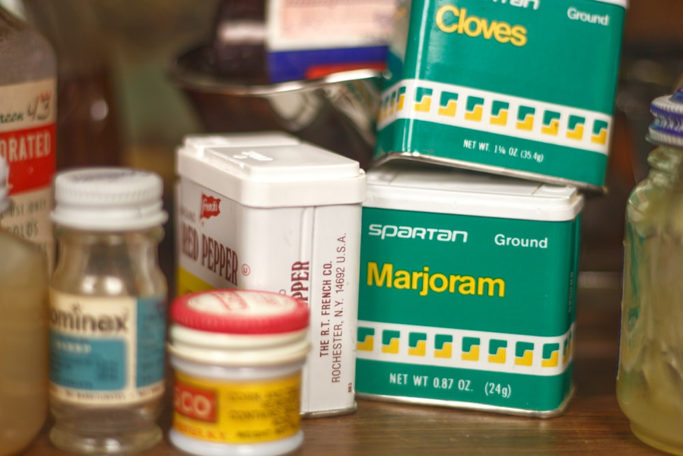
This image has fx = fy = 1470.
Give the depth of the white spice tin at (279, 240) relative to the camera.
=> 39.7 cm.
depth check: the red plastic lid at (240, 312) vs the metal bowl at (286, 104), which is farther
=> The metal bowl.
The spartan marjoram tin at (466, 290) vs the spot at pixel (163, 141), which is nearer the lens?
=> The spartan marjoram tin at (466, 290).
